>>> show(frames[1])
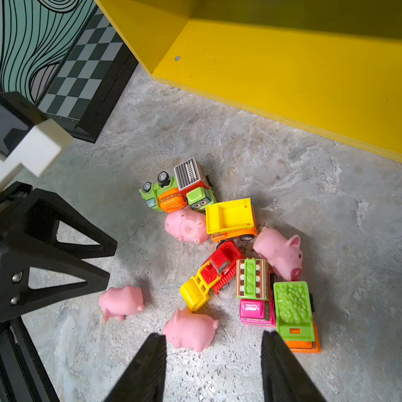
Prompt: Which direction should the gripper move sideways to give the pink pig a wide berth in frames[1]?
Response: Left.

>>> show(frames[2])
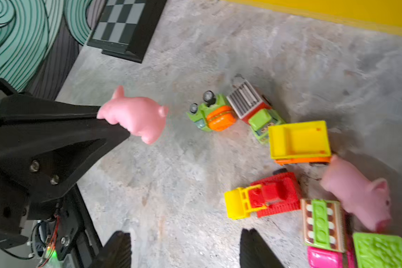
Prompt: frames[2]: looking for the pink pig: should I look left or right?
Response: Left.

